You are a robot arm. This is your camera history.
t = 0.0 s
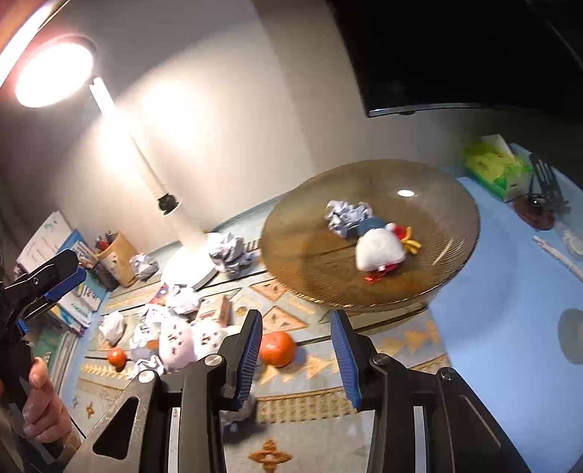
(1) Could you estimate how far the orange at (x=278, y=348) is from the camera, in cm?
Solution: 20.6
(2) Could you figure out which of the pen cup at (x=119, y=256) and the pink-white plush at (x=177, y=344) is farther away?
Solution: pen cup
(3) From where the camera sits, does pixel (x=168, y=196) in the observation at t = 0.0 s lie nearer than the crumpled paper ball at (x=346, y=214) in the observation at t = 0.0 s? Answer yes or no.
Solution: No.
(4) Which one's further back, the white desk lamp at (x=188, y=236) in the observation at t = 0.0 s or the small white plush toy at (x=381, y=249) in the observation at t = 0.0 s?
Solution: white desk lamp
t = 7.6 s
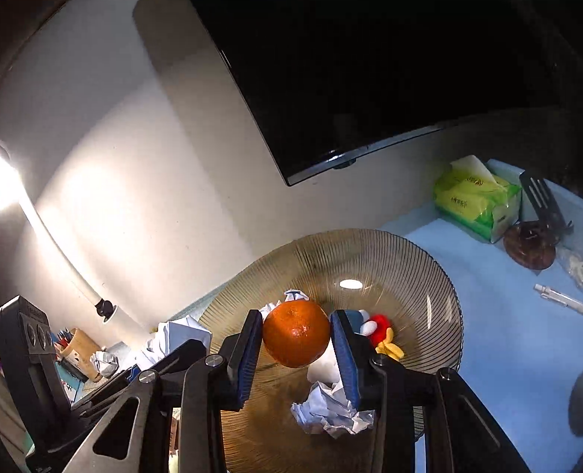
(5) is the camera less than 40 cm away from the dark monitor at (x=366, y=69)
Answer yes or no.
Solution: Yes.
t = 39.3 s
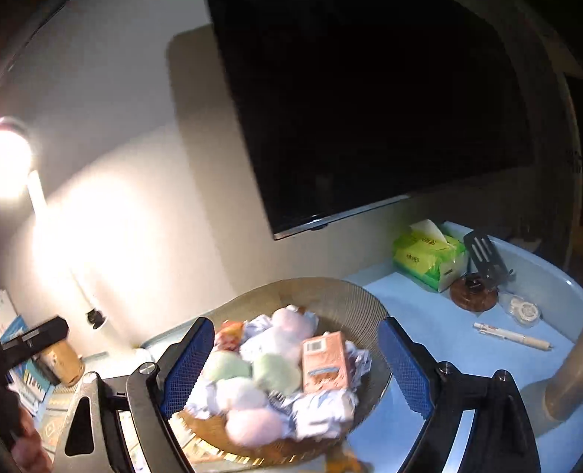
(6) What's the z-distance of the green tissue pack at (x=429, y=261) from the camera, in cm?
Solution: 33.6
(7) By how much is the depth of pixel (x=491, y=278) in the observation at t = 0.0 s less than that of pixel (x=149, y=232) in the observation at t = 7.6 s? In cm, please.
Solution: 11.8
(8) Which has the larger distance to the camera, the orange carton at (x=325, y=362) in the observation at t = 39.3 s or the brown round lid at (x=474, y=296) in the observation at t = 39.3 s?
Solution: brown round lid
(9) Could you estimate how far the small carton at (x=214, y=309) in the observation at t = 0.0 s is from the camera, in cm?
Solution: 28.3
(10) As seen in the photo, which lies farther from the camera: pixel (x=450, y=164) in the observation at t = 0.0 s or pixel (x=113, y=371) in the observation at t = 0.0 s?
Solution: pixel (x=450, y=164) in the observation at t = 0.0 s
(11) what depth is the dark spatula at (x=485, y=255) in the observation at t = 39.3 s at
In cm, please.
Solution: 25.8
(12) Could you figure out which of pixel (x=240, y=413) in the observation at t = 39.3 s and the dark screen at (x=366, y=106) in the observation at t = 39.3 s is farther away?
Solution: dark screen at (x=366, y=106) in the observation at t = 39.3 s
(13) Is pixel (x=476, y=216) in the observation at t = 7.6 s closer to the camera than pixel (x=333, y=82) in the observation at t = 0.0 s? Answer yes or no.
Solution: Yes.
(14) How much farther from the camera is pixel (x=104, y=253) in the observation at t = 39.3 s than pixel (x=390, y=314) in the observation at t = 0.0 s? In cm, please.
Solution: 9.8
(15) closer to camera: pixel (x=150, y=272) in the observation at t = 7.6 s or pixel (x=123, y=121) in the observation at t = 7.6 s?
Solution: pixel (x=123, y=121) in the observation at t = 7.6 s
